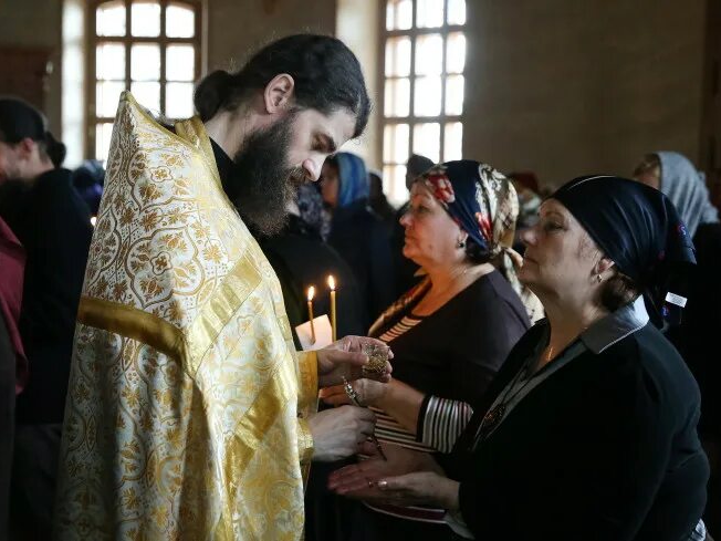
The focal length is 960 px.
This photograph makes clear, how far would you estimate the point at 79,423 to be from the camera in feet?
6.48

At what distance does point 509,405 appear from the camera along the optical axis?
2.32 metres

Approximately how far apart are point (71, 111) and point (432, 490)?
11865mm

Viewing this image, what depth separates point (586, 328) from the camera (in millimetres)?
2294

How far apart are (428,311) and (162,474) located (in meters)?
1.47

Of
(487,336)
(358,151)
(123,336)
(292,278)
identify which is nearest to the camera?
(123,336)

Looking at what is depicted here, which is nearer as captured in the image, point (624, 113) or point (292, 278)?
point (292, 278)

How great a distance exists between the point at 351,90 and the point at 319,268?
1527 millimetres

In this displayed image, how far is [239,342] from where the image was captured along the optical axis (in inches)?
76.8

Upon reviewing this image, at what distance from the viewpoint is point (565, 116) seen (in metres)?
10.2

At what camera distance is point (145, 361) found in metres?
1.89

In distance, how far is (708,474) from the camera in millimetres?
2189

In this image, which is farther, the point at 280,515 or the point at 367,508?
the point at 367,508

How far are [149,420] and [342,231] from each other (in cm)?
396

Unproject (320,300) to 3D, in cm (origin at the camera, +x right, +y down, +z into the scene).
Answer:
(-16, 12, 375)

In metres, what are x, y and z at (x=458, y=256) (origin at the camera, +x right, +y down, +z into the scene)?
(0.33, -0.05, 3.24)

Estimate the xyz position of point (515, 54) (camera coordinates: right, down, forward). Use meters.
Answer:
(1.74, -2.41, 10.69)

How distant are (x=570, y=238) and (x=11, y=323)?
1282 millimetres

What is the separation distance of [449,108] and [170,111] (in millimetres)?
3949

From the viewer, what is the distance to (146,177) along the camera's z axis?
1964mm

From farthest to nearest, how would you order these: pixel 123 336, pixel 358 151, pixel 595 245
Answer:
pixel 358 151, pixel 595 245, pixel 123 336

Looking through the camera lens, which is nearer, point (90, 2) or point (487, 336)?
point (487, 336)

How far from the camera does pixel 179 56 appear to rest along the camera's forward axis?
1348cm
